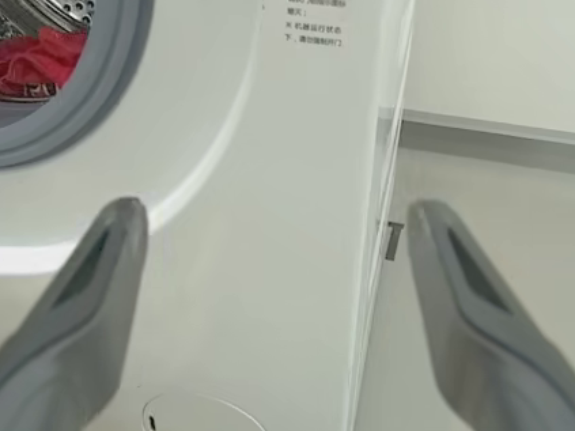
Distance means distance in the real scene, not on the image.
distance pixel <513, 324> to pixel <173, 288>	37 cm
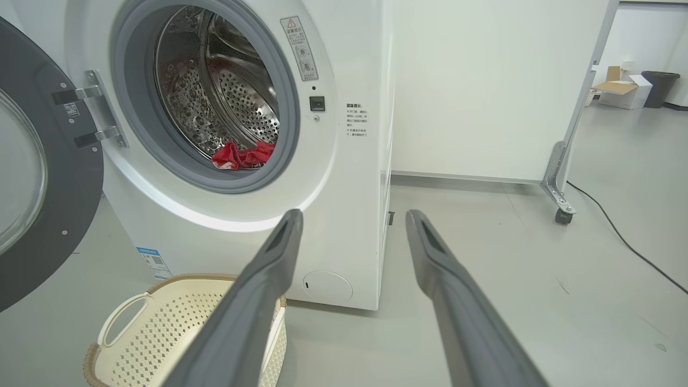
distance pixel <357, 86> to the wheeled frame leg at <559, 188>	95 cm
